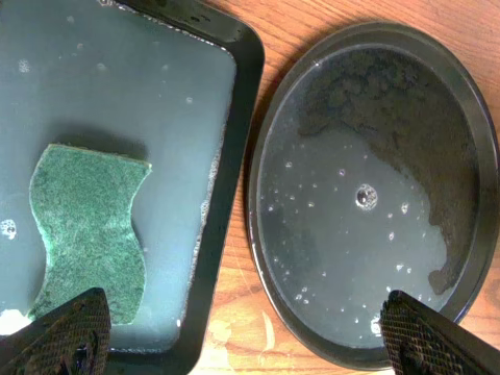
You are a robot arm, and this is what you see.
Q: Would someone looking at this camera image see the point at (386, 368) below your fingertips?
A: Yes
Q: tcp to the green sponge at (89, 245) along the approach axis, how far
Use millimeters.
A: 112 millimeters
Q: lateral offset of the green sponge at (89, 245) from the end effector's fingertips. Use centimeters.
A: Left by 10.3 centimeters
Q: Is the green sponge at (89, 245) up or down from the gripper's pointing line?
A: Down
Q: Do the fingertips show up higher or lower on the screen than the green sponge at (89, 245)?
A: Lower
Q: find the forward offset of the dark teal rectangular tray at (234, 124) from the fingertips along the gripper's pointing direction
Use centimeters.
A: 20.4 centimeters
